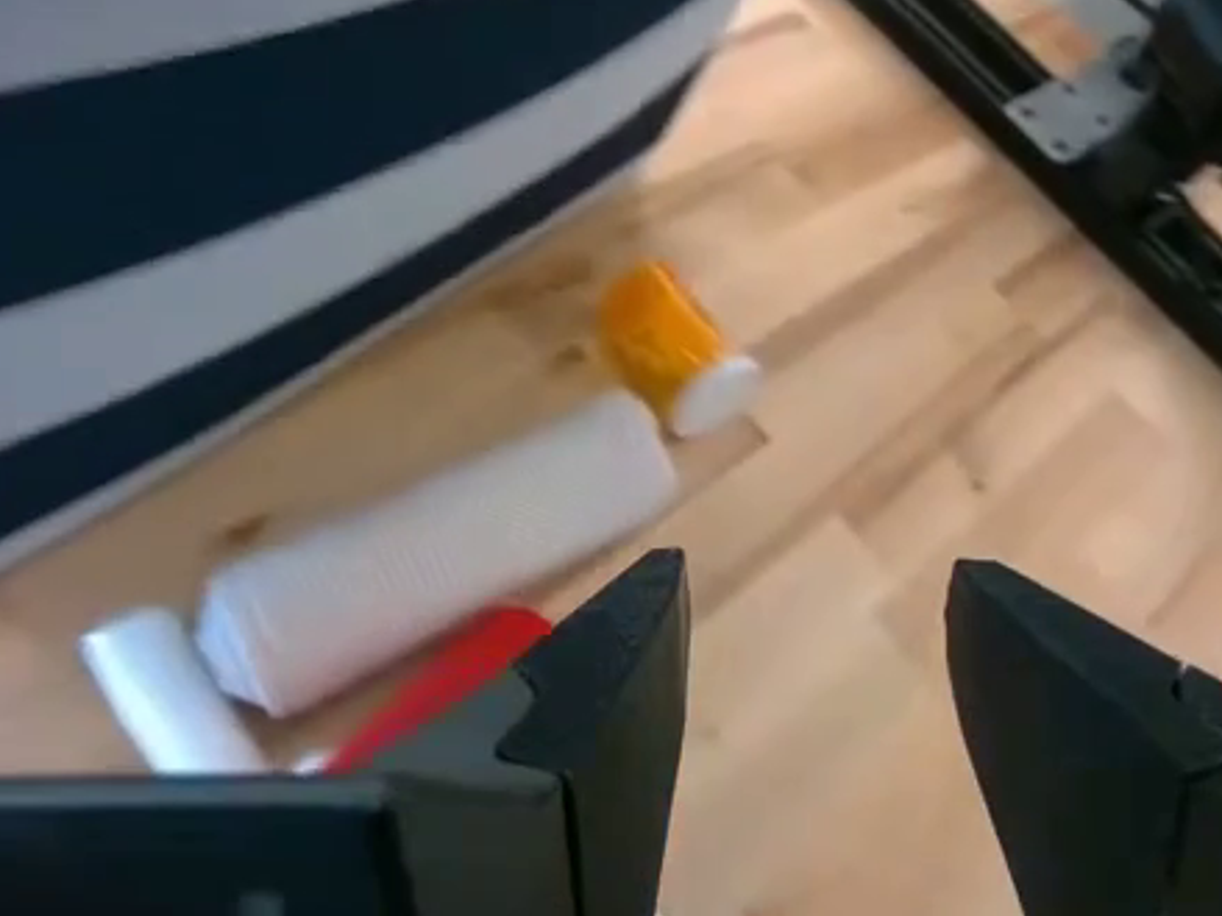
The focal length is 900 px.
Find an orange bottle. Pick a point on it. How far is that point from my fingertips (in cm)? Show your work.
Where the fingertips would meet: at (820, 589), depth ≈ 11.0 cm
Orange bottle: at (661, 341), depth ≈ 38.8 cm
Ahead = object depth - fingertip depth = 38.8 - 11.0 = 27.8 cm
Right of the fingertips ≈ -4.3 cm
Down from the fingertips ≈ -5.8 cm
Straight-line distance = sqrt(ahead^2 + right^2 + down^2) = sqrt(27.8^2 + (-4.3)^2 + (-5.8)^2) = 28.7 cm
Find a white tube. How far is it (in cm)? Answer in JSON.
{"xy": [438, 569], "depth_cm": 30.4}
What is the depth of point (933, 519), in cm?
42.4
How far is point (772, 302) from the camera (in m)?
0.457
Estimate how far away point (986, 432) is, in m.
0.461
